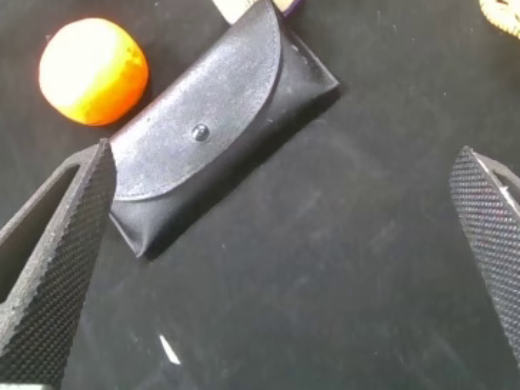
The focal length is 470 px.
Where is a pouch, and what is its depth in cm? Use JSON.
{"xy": [216, 136], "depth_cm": 27.0}
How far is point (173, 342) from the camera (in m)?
0.263
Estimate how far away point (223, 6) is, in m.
0.307
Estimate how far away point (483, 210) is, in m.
0.113
